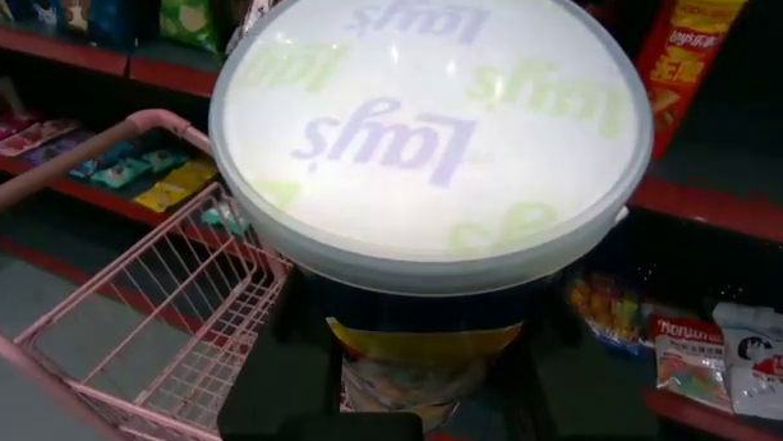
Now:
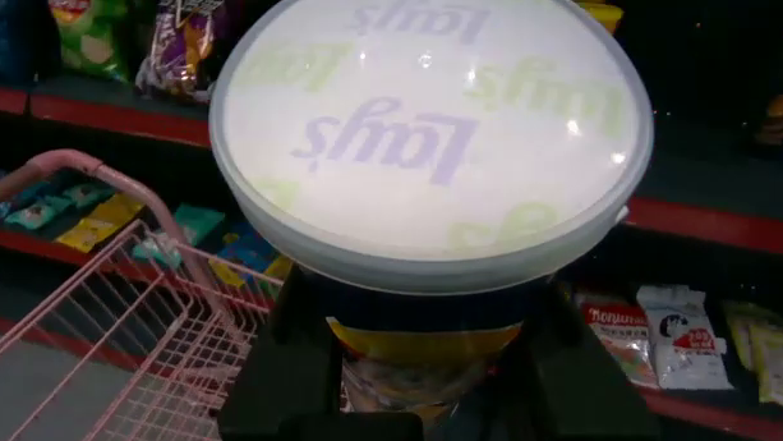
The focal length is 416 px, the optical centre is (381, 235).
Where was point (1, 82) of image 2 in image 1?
[106, 46]
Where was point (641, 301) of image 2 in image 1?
[718, 318]
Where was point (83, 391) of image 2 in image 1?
[143, 344]
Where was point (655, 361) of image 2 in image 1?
[730, 383]
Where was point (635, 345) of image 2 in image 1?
[708, 364]
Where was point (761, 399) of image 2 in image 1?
out of view
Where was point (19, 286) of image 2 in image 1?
[94, 242]
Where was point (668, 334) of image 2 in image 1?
[748, 356]
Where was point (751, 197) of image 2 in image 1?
out of view
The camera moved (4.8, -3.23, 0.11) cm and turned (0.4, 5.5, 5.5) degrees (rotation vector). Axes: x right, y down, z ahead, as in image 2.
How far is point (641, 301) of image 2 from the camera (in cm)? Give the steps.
Same point in image 1: (718, 318)
Lens distortion: small
Without the rotation = (718, 318) rotated by (-0.4, -5.5, -5.5) degrees = (663, 287)
Parallax in x = 663 - 641 = 22 px
Pixels from centre = 663 - 381 = 282 px
Depth = (focal length × move right - pixels from centre × move ahead) / parallax = (416 × 4.8 - 282 × 0.11) / 22 = (1996.8 - 31.02) / 22 = 1965.78 / 22 = 89.4 cm
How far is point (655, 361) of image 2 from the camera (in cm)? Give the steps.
Same point in image 1: (730, 383)
Lens distortion: small
Without the rotation = (730, 383) rotated by (-0.4, -5.5, -5.5) degrees = (679, 346)
Parallax in x = 679 - 655 = 24 px
Pixels from centre = 679 - 381 = 298 px
Depth = (focal length × move right - pixels from centre × move ahead) / parallax = (416 × 4.8 - 298 × 0.11) / 24 = (1996.8 - 32.78) / 24 = 1964.02 / 24 = 81.8 cm
